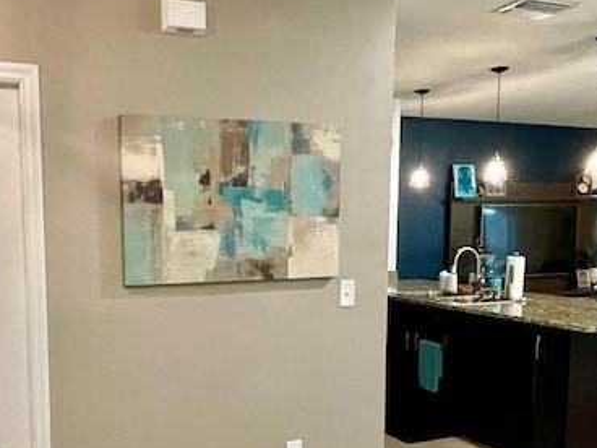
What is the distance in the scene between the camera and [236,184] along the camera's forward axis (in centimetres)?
259

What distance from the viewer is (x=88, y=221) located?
7.71 ft

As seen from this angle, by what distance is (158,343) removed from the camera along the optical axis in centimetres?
248

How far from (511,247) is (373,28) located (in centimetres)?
518

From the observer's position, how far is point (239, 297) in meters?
2.65

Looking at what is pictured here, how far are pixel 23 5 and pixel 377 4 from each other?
1497 millimetres

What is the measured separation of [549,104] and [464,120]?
0.94 meters

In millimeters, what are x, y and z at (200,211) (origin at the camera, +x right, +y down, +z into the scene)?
(-395, -48, 2512)

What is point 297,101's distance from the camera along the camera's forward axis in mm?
2762

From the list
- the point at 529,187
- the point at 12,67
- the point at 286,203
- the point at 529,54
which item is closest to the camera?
the point at 12,67

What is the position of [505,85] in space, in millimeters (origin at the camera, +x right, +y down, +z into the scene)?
(1696, -1135, 5664)

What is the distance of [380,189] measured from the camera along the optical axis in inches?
117

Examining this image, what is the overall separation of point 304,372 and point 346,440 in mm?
407

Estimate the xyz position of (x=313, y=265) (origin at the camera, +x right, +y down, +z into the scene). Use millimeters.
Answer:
(62, 182, 2758)

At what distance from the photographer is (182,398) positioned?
253cm

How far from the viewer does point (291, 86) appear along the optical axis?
2.75 metres

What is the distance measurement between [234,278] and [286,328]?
35 cm

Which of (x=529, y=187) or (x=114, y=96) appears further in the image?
(x=529, y=187)

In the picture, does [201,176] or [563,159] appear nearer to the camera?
[201,176]

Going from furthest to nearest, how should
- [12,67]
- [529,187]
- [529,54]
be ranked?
1. [529,187]
2. [529,54]
3. [12,67]

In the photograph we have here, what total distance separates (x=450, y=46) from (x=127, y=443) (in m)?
3.30

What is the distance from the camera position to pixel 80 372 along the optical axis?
2.34m

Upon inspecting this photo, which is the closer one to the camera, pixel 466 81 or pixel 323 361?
pixel 323 361
